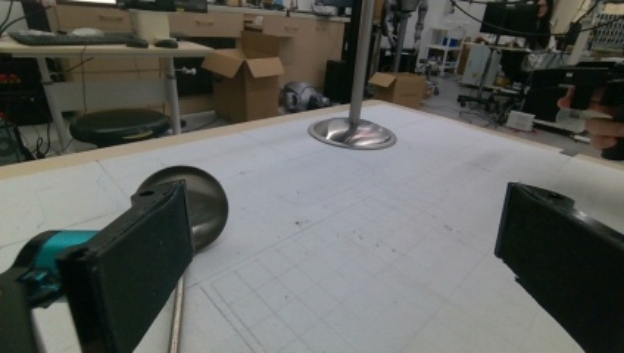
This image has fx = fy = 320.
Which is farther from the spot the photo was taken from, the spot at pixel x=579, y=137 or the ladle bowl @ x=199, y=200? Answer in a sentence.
Checking the spot at pixel x=579, y=137 against the ladle bowl @ x=199, y=200, the farther from the camera turns out to be the spot at pixel x=579, y=137.
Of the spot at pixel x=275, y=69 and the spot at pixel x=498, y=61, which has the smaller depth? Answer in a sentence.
In the comparison between the spot at pixel x=275, y=69 and the spot at pixel x=498, y=61, the closer to the camera is the spot at pixel x=275, y=69.
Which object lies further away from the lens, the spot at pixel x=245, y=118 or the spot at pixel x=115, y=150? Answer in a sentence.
Comparing how far the spot at pixel x=245, y=118 and the spot at pixel x=115, y=150 are from the camera, the farther is the spot at pixel x=245, y=118.
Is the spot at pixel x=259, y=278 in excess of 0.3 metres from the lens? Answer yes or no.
no
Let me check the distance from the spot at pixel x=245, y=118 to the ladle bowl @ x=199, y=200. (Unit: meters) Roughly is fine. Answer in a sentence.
The vector from the spot at pixel x=245, y=118 to the ladle bowl @ x=199, y=200 has a length of 2.2 metres.
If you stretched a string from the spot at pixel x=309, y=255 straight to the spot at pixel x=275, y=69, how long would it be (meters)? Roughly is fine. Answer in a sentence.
The actual distance between the spot at pixel x=309, y=255 and the spot at pixel x=275, y=69 is close to 2.2 metres.
